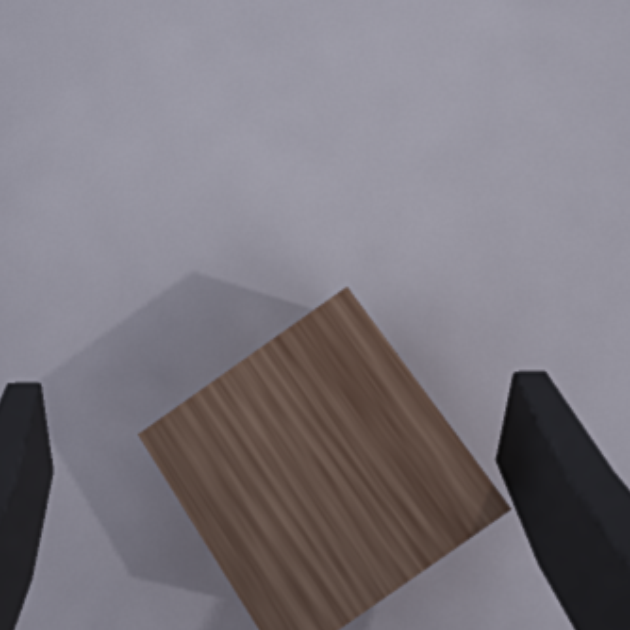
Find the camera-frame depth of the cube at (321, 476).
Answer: About 130 mm.
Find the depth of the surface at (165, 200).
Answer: About 179 mm.
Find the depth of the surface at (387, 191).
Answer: About 175 mm.
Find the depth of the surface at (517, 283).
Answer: About 170 mm.
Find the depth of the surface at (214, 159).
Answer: About 179 mm.
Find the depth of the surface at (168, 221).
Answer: About 178 mm.
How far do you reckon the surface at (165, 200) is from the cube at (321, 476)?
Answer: About 74 mm.
